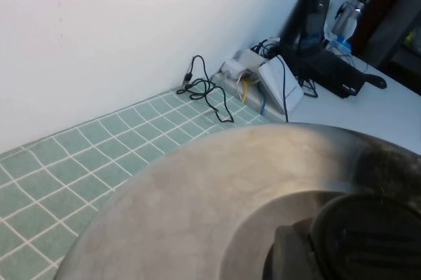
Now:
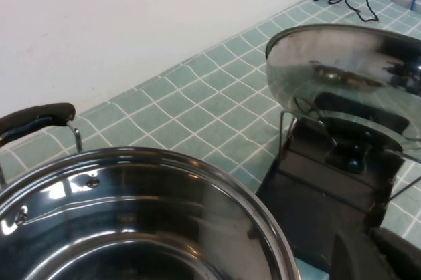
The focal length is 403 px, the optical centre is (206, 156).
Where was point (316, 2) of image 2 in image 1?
[179, 95]
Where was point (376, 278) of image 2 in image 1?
on the gripper
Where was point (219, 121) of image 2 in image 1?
[61, 226]
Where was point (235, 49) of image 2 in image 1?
[91, 135]
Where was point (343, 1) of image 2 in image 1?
[204, 98]
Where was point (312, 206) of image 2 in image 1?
out of view
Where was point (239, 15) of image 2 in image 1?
[99, 100]
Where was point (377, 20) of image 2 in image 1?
[232, 121]
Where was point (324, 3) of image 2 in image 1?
[186, 98]
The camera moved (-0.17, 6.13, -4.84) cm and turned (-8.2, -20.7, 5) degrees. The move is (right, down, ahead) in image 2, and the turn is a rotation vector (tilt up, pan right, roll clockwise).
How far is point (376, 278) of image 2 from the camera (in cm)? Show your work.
Match in image 1: it moves with the camera, so can't triangulate
Estimated depth ≈ 8.3 cm
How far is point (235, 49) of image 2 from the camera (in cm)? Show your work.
Match in image 1: (91, 135)
Lens distortion: small
Corrected for the turn = (91, 135) rotated by (8.2, 20.7, -5) degrees = (235, 81)
Disparity in y = 81 − 49 = 32 px
Pixels from centre = 81 − 156 = -75 px
Depth = (focal length × move down − pixels from centre × move ahead) / disparity = (403 × 6.13 − (-75) × (-4.84)) / 32 = (2470.39 − 363) / 32 = 2107.39 / 32 = 65.9 cm
